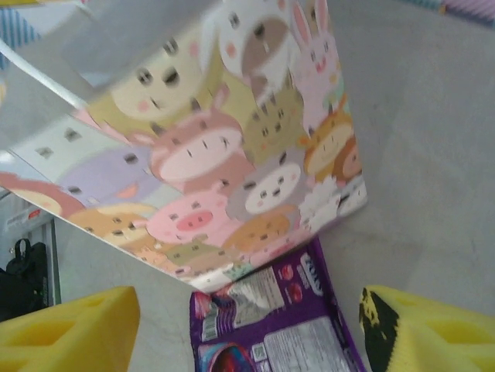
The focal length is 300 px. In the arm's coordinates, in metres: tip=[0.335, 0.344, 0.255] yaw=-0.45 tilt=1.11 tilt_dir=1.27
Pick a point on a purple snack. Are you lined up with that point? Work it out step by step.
Purple snack: at (286, 325)
Spot straight below the gripper: below the picture
Gap right in the picture ≈ -0.023 m
Gap up in the picture ≈ 0.034 m
Picture right, in the arm's axes = (cos(yaw), sin(yaw)) = (cos(-0.45), sin(-0.45)) = (0.900, -0.435)
Picture up, in the arm's axes = (-sin(yaw), cos(yaw)) = (0.435, 0.900)
Move = gap right × picture right + gap up × picture up = -0.023 × (0.900, -0.435) + 0.034 × (0.435, 0.900) = (-0.006, 0.041) m
Goal = tip + move = (0.335, 0.344) + (-0.006, 0.041) = (0.329, 0.385) m
Distance to move = √((-0.006)² + 0.041²) = 0.041 m
Lined up (within 0.02 m)? 0.041 ≥ 0.02, so no
